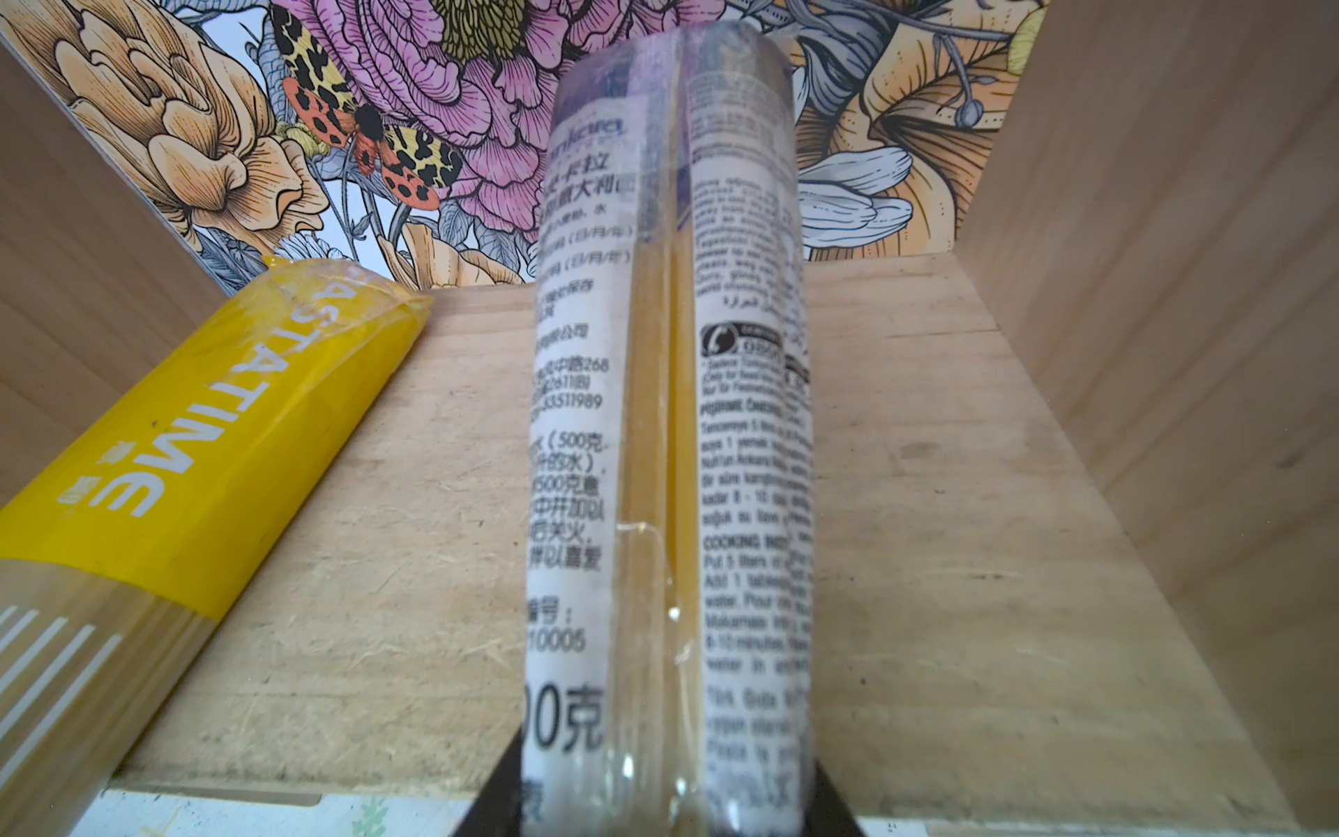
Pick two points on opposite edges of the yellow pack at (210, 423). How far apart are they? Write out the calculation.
True size ≈ 7.4 cm
Endpoints: (144, 378), (308, 492)
Apparent size = √((308 - 144)² + (492 - 378)²) = 200 px
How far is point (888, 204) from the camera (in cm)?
35.5
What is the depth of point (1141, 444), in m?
0.126
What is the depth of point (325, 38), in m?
0.360
